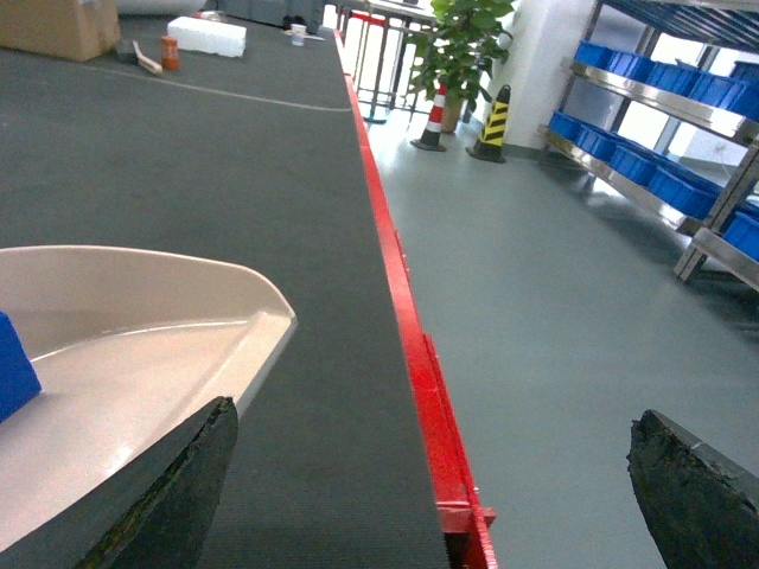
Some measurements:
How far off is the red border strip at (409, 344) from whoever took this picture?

~53.8 centimeters

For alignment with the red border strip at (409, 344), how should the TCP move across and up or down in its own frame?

1.0 centimeters to the right; 24.8 centimeters down

